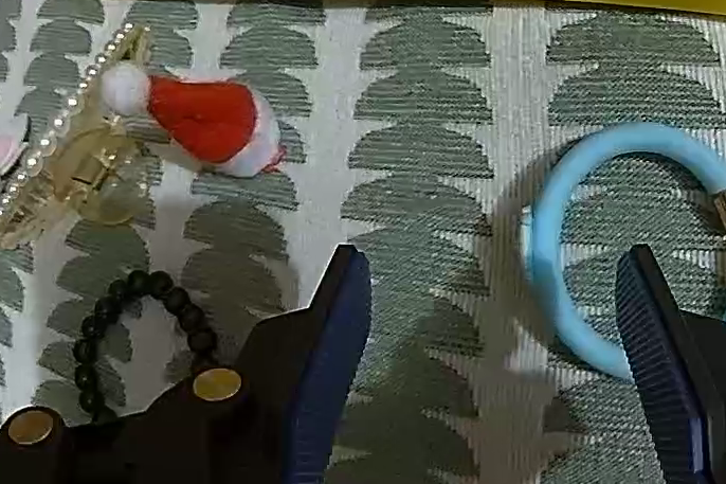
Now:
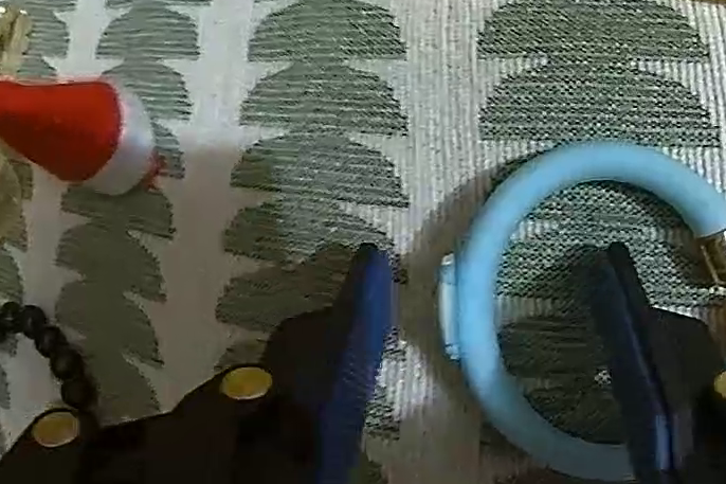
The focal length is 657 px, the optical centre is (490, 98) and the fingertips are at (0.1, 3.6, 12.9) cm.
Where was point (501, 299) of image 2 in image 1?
[564, 246]
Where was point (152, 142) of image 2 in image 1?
[277, 134]
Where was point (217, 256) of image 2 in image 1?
[336, 222]
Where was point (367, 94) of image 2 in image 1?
[460, 93]
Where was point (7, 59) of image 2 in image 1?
[134, 69]
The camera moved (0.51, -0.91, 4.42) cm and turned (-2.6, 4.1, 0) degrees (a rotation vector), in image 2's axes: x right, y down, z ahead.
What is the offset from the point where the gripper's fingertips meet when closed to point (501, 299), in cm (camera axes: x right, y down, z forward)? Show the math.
In image 1: (564, 246)
Lens distortion: small
Corrected for the turn = (564, 246) rotated by (2.6, -4.1, 0) degrees = (516, 214)
Shift in y = 214 - 299 = -85 px
Pixels from centre = 214 - 98 = 116 px
Depth = (focal length * move down - pixels from centre * move ahead) / shift = (657 * (-0.91) - 116 * 4.42) / (-85) = (-597.87 - 512.72) / (-85) = -1110.59 / (-85) = 13.1 cm
Right of the camera = (x - centre x) * depth / focal length = (501 - 490) * 13.1 / 657 = 0.2 cm
Down from the camera = (y - centre y) * depth / focal length = (299 - 98) * 13.1 / 657 = 4.0 cm
Offset = (right, down, depth) - fingertips = (0.2, 4.0, 13.1) - (0.1, 3.6, 12.9) = (0.1, 0.4, 0.2) cm
Is that point where the fingertips would close? yes
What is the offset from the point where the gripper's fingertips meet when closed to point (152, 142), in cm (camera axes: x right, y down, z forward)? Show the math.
In image 1: (277, 134)
Lens distortion: too large to triangulate
Estimated depth ~ 15.4 cm
Right of the camera ~ -8.8 cm
Down from the camera ~ 1.1 cm
Offset = (right, down, depth) - fingertips = (-8.8, 1.1, 15.4) - (0.1, 3.6, 12.9) = (-8.9, -2.5, 2.5) cm
Is that point where the fingertips would close? no
